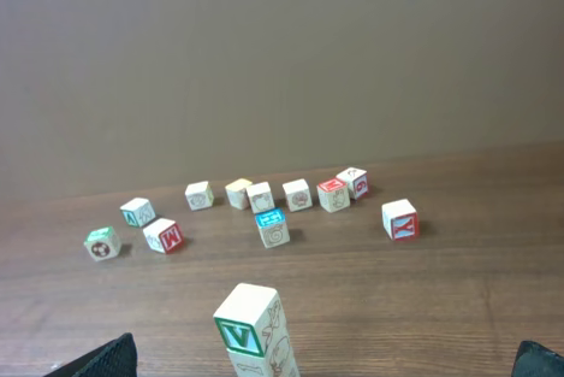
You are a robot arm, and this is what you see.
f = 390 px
Taking depth into account, what's the distance between the pale wooden alphabet-cube tower at (249, 317) and the pale wooden red-bordered cube at (164, 235) (millimetres)?

Approx. 290 millimetres.

Edge to edge, how wide is the pale wooden red-bordered cube at (164, 235) (millimetres)?

Approx. 41 millimetres.

Order the pale wooden alphabet-cube tower at (249, 317) and the pale wooden red-bordered cube at (164, 235) by distance to the camera: which is closest?

The pale wooden alphabet-cube tower.

